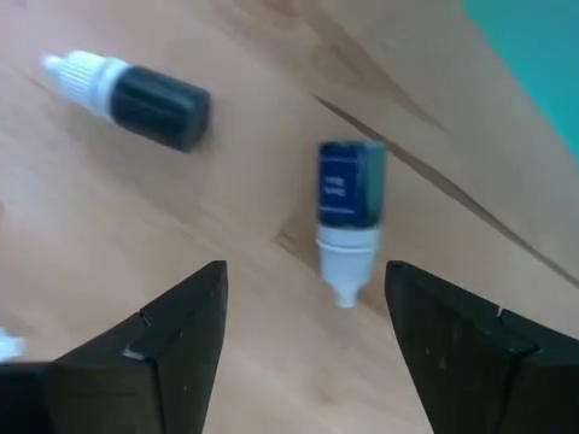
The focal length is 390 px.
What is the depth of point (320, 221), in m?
0.111
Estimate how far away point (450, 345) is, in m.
0.079
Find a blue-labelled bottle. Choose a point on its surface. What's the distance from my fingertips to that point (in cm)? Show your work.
Where the fingertips would meet: at (316, 283), depth ~ 10.9 cm
Blue-labelled bottle: at (350, 158), depth ~ 10.3 cm
Forward = object depth - fingertip depth = 10.3 - 10.9 = -0.6 cm
Right of the fingertips ~ 0.8 cm
Down from the fingertips ~ -3.4 cm
Straight-line distance = sqrt(forward**2 + right**2 + down**2) = sqrt((-0.6)**2 + 0.8**2 + (-3.4)**2) = 3.5 cm
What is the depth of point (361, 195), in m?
0.104
